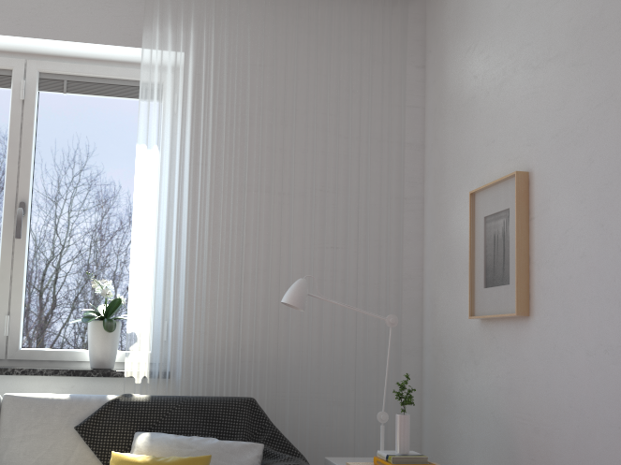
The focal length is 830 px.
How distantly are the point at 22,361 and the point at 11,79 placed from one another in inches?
53.6

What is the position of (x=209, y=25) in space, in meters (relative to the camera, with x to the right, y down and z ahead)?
(-0.48, -0.97, 3.93)

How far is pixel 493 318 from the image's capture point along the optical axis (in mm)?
3258

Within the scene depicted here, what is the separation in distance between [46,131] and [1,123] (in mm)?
212

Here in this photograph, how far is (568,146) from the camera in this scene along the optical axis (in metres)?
2.77

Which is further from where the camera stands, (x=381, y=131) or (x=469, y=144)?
(x=381, y=131)

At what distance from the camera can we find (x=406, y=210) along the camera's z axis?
13.5ft

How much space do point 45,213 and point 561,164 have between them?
95.7 inches

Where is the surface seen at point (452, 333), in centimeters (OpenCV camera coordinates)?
(63, 45, 366)

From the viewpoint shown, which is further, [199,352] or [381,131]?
[381,131]

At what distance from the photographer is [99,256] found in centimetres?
401

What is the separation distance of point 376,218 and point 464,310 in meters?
0.67

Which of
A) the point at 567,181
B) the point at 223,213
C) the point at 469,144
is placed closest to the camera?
the point at 567,181

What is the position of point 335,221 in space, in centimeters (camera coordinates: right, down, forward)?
(12, -5, 395)

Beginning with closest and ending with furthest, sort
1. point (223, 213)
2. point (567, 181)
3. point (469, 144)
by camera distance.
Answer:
point (567, 181) < point (469, 144) < point (223, 213)

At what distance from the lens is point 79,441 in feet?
10.7

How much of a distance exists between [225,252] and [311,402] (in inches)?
31.5

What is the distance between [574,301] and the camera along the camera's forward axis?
8.77ft

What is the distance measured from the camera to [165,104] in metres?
3.83

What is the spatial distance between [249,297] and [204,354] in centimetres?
33

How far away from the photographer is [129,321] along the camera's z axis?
145 inches

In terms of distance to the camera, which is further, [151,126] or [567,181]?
[151,126]

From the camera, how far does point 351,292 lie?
391 centimetres
